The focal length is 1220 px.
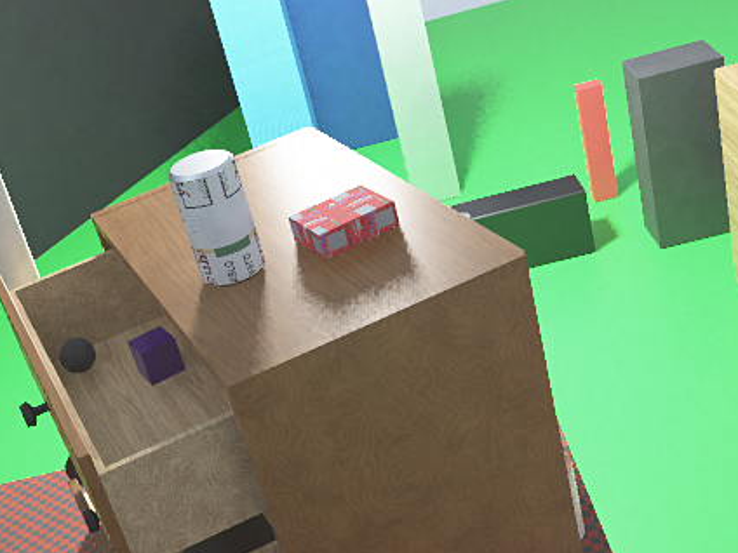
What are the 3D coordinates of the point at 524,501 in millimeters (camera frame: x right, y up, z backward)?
(153, -222, -1213)

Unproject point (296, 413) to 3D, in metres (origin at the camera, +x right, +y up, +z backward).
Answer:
(-0.063, -0.120, -1.063)

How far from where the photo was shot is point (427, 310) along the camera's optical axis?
3.563 feet

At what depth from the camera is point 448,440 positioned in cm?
114.6

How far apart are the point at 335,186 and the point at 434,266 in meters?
0.26

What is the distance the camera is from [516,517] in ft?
3.99

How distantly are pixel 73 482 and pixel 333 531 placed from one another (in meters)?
0.53

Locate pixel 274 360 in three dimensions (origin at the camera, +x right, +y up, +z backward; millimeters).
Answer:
(-81, -73, -1046)

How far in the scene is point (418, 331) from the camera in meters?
1.09

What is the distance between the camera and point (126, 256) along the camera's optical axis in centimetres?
131.9

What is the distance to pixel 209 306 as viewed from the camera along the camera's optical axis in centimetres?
116.5

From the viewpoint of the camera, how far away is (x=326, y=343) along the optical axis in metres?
1.05

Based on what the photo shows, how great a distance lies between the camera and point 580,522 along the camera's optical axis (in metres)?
1.45

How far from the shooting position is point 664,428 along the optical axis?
109.08 inches
